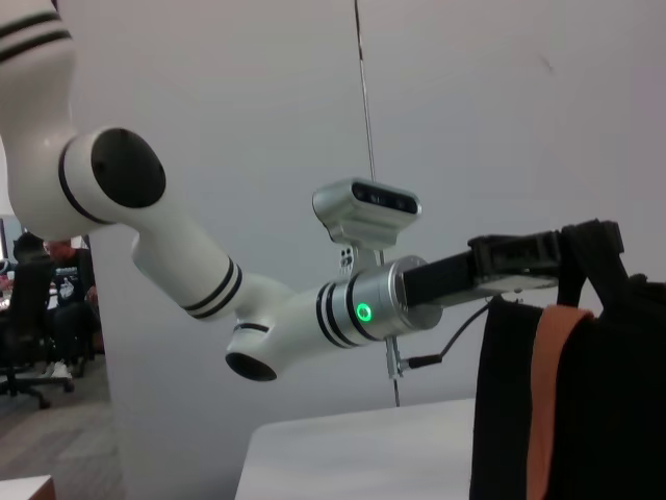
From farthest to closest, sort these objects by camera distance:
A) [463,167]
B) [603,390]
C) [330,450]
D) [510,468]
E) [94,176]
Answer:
[463,167] → [330,450] → [94,176] → [510,468] → [603,390]

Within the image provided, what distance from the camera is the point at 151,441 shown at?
882 millimetres

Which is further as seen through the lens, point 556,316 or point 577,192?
point 577,192

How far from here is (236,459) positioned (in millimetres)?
885

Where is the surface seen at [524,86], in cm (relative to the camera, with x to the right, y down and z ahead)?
(24.3, -21.6, 83.4)

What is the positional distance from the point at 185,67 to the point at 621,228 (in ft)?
2.024

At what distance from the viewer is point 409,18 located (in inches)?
32.47

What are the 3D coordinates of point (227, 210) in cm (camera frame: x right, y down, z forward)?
(-15.1, -5.4, 84.1)

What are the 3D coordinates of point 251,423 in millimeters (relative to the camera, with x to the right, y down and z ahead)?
(-123, 239, 879)

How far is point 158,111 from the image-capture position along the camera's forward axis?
0.830 m

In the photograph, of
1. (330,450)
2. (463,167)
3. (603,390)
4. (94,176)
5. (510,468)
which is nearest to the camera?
(603,390)

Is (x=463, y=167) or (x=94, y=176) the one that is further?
(x=463, y=167)

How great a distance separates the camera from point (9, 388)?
3256 mm

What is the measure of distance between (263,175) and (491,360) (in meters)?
0.504

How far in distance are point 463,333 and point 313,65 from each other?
0.412 metres

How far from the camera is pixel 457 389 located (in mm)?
865

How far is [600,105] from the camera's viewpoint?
33.00 inches

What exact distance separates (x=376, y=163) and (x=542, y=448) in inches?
20.91

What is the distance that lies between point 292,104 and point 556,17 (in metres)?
0.361

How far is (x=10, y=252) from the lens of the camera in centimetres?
316.6

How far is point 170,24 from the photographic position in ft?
2.697

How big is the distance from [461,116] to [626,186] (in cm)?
24.2

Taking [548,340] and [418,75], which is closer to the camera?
[548,340]
